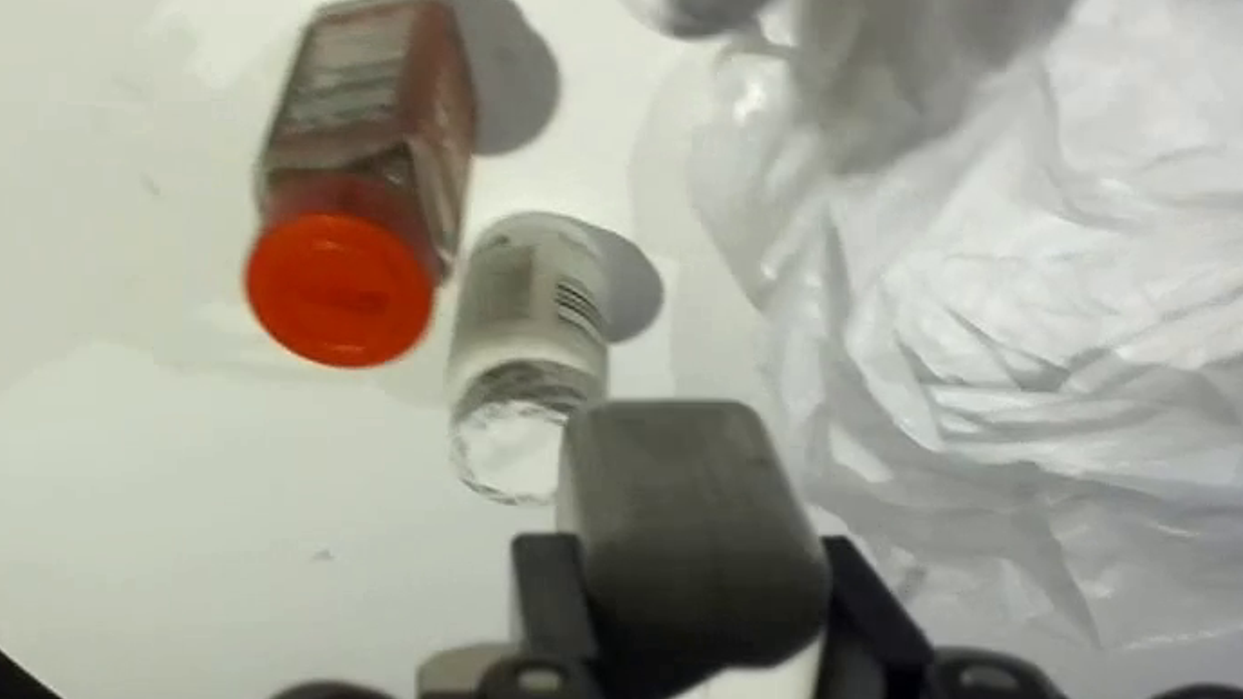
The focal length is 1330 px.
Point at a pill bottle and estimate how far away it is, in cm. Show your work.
Pixel: (533, 315)
Edge pixels: (450, 355), (606, 361)
Size in the image = √((606 - 450)² + (361 - 355)²) = 156 px
Actual size ≈ 4.3 cm
Depth = focal length × actual size / size in the image = 1330 × 4.3 / 156 = 36.7 cm
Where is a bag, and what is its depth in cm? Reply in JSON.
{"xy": [1202, 327], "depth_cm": 39.6}
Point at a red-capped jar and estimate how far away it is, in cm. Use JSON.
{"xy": [371, 136], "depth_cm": 30.1}
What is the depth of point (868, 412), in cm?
40.7
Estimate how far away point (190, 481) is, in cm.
50.6
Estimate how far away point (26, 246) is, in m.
0.433
